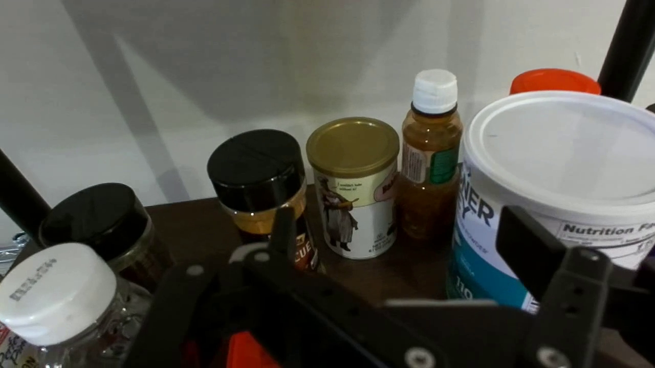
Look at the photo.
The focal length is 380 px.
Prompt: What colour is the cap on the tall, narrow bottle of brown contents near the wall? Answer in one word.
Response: White

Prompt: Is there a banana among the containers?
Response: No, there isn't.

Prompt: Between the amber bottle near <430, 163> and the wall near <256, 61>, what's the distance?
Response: 9.9 in

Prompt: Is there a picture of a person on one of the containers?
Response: Yes, a figure is printed on the front of the round tin in the middle.

